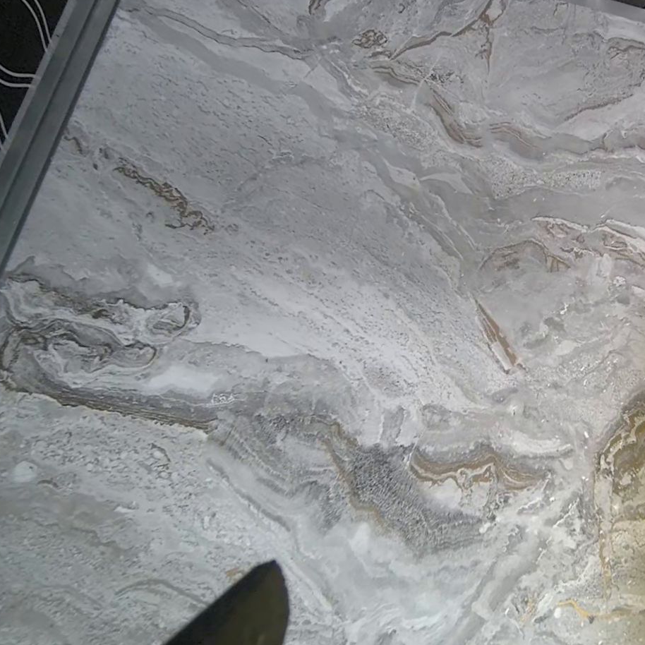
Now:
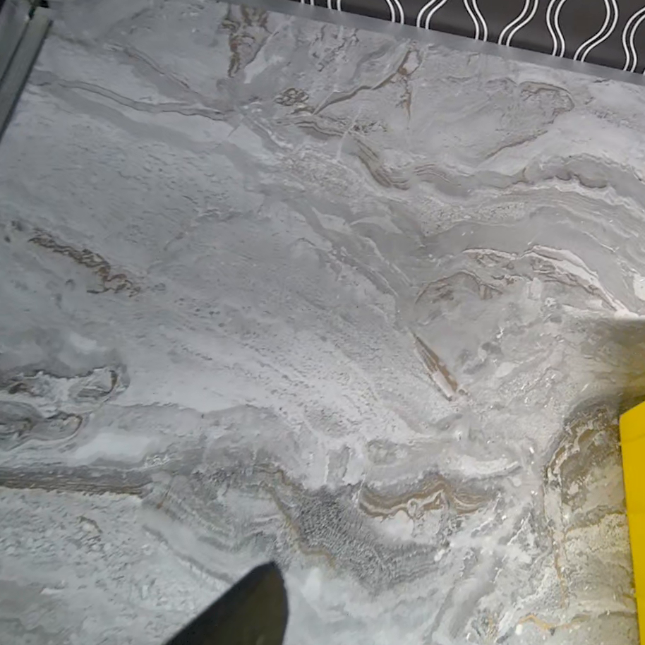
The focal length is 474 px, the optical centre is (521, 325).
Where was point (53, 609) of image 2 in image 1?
[125, 527]
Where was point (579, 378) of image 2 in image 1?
[642, 365]
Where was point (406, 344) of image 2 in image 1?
[467, 310]
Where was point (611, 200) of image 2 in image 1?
out of view
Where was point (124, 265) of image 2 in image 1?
[200, 202]
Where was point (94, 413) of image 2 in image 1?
[167, 346]
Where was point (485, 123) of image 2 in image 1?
[568, 81]
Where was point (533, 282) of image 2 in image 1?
[603, 258]
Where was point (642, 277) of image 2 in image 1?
out of view
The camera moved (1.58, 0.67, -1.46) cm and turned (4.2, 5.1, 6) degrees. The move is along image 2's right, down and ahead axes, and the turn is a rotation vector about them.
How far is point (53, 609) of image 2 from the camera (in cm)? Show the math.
In image 1: (125, 527)
Lens distortion: small, but non-square pixels can throw off triangulation
Depth ≈ 23.9 cm
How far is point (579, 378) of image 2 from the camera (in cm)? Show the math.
In image 1: (642, 365)
Lens distortion: small
With the camera's turn undone = (642, 365) rotated by (-4.2, -5.1, -6) degrees = (604, 389)
Shift in x = 604 − 579 = 25 px
Pixels from centre = 604 − 521 = 83 px
Depth = (focal length × move right − pixels from centre × move ahead) / shift = (474 × 1.58 − 83 × (-1.46)) / 25 = (748.92 − (-121.18)) / 25 = 870.1 / 25 = 34.8 cm
